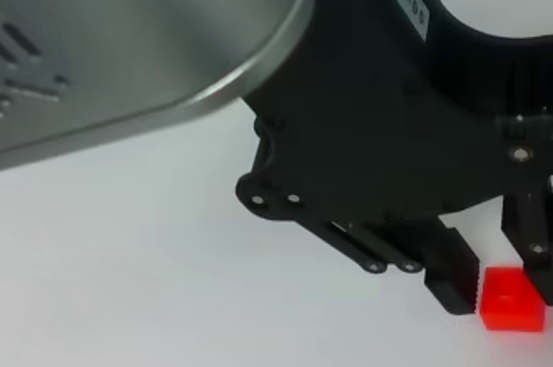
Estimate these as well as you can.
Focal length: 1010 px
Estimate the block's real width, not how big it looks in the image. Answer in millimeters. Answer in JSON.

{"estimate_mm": 16}

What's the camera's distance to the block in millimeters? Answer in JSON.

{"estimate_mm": 280}

